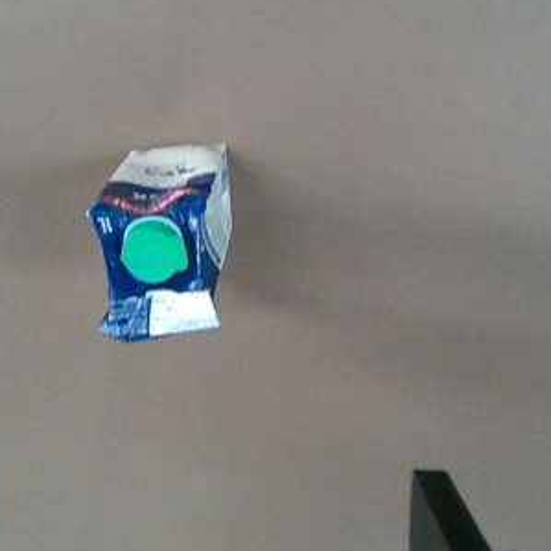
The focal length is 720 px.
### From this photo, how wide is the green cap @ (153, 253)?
About 0.034 metres

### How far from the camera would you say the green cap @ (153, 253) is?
About 0.375 metres

